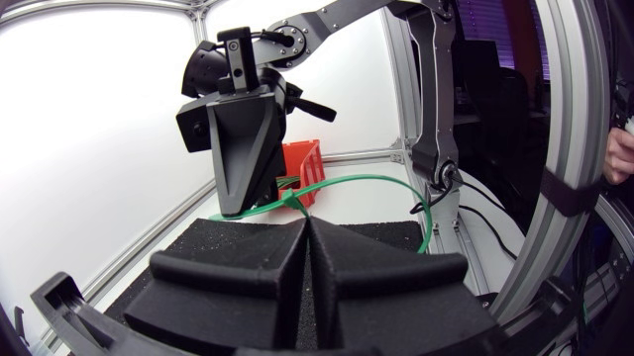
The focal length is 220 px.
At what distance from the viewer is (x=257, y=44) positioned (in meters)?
0.217

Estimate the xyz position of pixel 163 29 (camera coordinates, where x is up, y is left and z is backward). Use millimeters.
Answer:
(492, 534, -601)

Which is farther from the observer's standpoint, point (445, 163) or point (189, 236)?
point (189, 236)

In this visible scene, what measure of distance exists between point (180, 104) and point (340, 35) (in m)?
0.614

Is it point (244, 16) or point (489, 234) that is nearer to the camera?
point (489, 234)

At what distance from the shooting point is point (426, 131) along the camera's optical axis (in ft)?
1.061

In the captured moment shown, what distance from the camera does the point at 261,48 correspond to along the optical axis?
0.719ft

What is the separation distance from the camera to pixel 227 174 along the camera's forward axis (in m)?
0.118

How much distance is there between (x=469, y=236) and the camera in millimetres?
296

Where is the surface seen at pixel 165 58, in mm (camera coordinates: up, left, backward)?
(370, 511, -631)

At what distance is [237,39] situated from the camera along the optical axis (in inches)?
5.05

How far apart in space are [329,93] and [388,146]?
0.924 ft

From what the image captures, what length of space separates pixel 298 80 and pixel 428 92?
53.7 cm

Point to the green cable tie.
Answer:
(381, 178)

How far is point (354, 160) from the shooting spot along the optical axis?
789mm

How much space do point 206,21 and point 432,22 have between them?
878 mm

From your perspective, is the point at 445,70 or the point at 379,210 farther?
the point at 379,210

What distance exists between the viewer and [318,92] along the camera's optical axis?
2.482 ft
